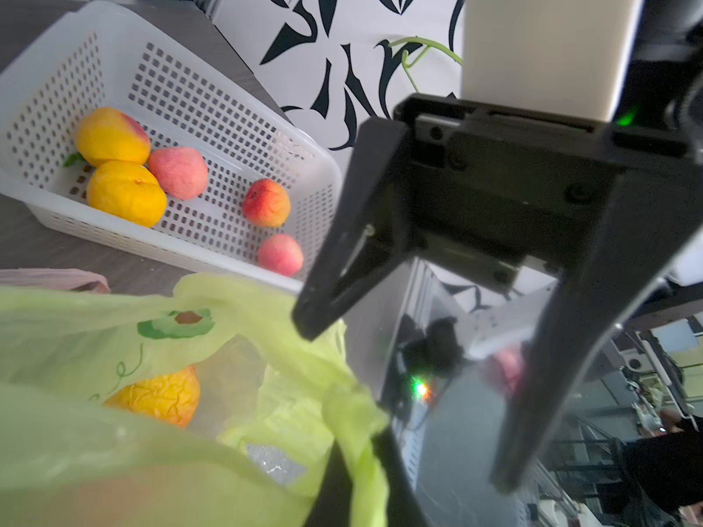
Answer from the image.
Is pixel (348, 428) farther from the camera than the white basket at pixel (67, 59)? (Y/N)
N
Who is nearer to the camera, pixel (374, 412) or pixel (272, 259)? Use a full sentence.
Of the two, pixel (374, 412) and pixel (272, 259), the one nearest the camera is pixel (374, 412).
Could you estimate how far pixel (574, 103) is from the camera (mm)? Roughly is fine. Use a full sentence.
The z-distance from the camera to pixel (574, 103) is 89 millimeters.
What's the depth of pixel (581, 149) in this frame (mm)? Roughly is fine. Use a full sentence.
From the viewpoint of this photo, pixel (581, 149) is 80 millimeters away.
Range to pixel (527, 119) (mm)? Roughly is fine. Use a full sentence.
Pixel (527, 119) is at a depth of 94 millimeters.
